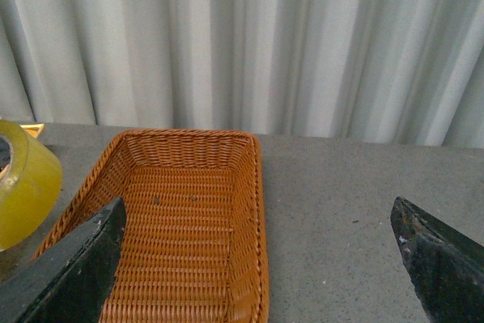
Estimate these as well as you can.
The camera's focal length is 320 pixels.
To get the tool pointing straight at the tape, which way do I go and by how much? Answer: 0.182 metres to the left; 0.114 metres down.
In this picture, the basket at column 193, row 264 is left of the gripper or right? Answer: Left.
how far forward along the approach axis is the tape relative to the finger tips Answer: 0.115 metres.
To aim at the basket, must I shift up or down in what my camera sees? Answer: Down.
how much further forward from the fingertips to the basket Answer: 0.185 metres.
